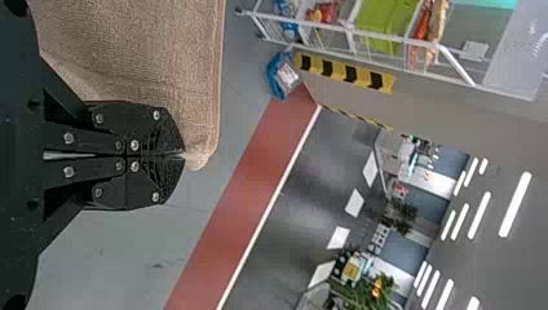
(1) How far from point (248, 101) is point (534, 129)?
(1) 1.73 m (2) 0.24 m (3) 0.47 m (4) 0.90 m
Solution: 1
(2) Could you estimate how much farther point (388, 120) is from the camera than point (62, 293)?
(1) 1.09 m (2) 0.66 m
Solution: 1
(3) Point (259, 235) from point (62, 293), distance?
(1) 0.95 m (2) 1.85 m (3) 0.48 m (4) 3.62 m
Solution: 2
(4) Depth estimate for point (484, 173), please.
(1) 27.37 m (2) 15.41 m (3) 4.89 m (4) 8.68 m
Solution: 4
